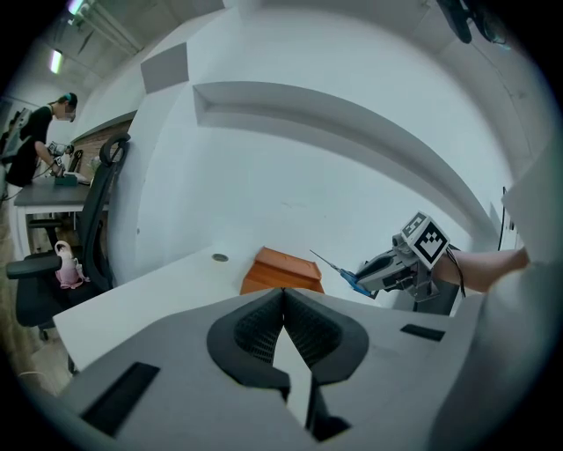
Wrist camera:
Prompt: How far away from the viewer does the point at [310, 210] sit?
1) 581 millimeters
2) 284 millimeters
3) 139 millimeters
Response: 1

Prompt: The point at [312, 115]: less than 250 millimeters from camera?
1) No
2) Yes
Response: 1

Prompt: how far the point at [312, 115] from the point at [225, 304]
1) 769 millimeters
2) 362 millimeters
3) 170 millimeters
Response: 1

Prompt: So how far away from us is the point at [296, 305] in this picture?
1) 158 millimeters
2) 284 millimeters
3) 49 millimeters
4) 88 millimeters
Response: 4

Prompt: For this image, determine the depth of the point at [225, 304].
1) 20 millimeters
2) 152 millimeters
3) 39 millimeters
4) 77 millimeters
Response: 4

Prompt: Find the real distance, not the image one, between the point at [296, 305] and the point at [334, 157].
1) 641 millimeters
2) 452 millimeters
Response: 1

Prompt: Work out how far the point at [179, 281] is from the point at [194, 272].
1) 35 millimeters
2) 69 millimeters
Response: 2

